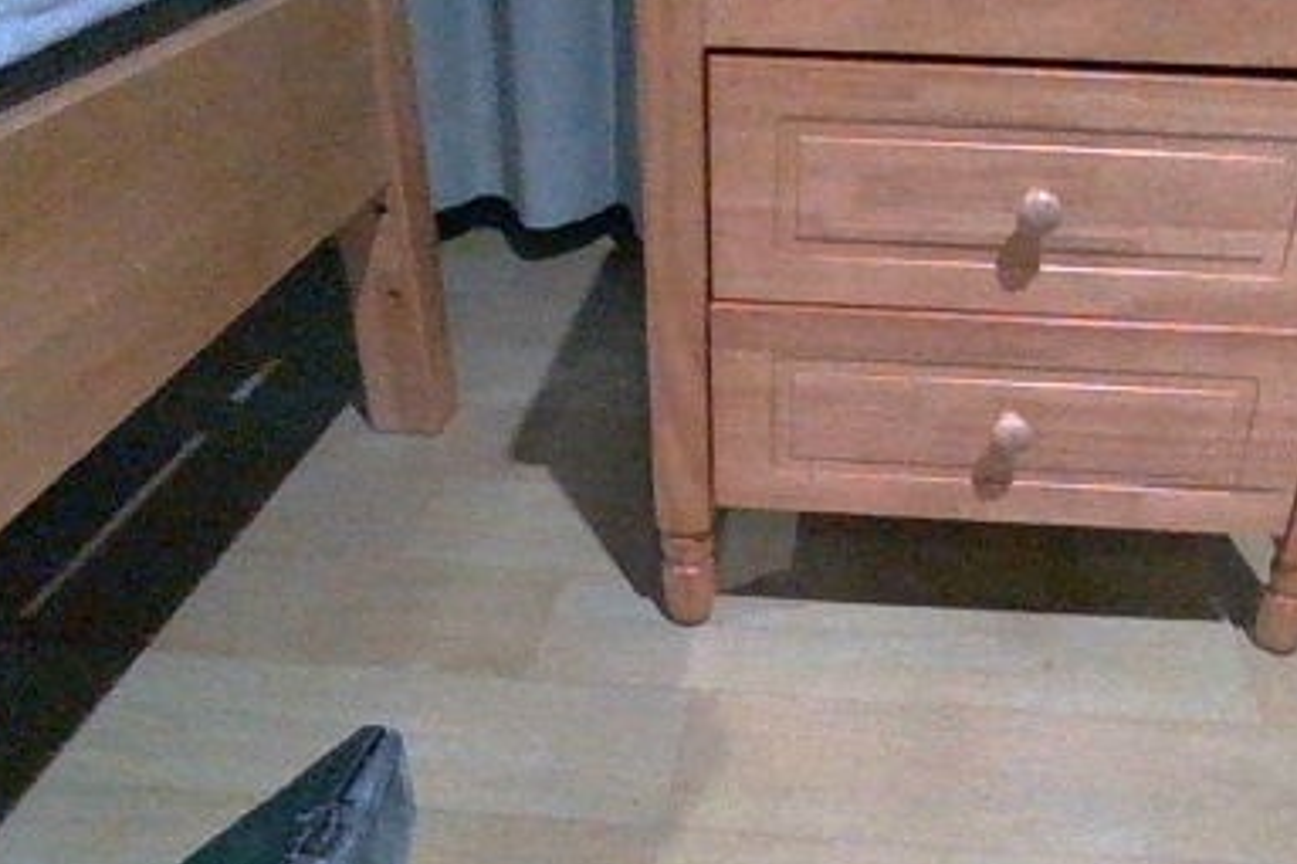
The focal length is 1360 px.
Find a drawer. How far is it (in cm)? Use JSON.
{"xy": [872, 181], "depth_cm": 72.7}
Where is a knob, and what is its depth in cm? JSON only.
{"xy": [1044, 211], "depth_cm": 73.0}
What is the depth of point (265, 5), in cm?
77.1
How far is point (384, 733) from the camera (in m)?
0.098
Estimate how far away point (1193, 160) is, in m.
0.713
